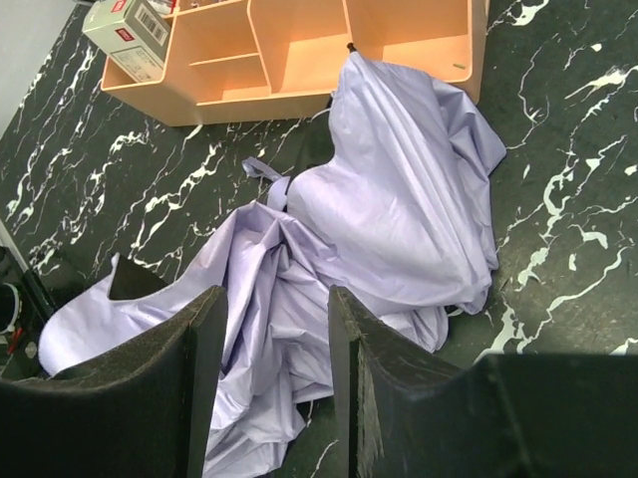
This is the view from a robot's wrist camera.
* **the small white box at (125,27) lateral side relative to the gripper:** left
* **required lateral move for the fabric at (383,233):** right
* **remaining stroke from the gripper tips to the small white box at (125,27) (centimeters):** 27.4
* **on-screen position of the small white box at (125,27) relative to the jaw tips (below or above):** above
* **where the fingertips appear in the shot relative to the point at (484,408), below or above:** above
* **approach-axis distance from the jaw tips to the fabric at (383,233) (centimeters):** 8.2
